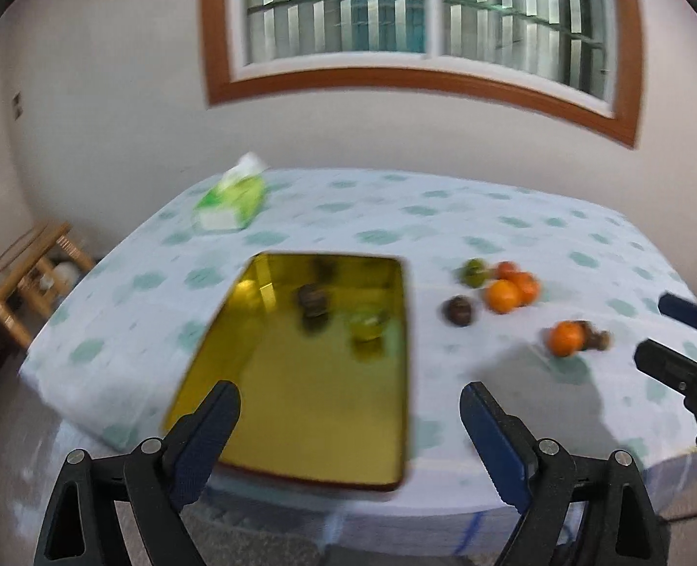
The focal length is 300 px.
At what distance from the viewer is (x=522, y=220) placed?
1.701ft

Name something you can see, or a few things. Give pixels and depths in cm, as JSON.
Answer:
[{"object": "orange fruit", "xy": [565, 338], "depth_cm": 25.1}]

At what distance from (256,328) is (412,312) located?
6.78 inches

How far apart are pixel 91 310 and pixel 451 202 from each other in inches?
26.86

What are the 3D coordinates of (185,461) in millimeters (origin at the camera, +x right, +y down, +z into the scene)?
(-45, 48, 62)

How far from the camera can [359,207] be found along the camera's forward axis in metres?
0.545

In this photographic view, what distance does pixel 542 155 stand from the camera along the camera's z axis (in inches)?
29.73

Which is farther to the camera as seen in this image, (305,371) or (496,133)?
(496,133)

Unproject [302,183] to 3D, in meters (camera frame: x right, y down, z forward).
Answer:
(-0.106, -0.231, 0.661)

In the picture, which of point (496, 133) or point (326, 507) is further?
point (496, 133)

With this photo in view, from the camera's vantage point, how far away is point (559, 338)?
0.256 metres

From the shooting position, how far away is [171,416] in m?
0.176

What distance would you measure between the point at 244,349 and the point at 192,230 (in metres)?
0.334

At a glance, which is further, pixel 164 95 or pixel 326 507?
pixel 164 95

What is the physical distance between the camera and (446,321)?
315mm

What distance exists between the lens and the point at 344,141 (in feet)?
2.881

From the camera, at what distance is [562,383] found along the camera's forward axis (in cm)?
23.7

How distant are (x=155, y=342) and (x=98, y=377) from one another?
92mm
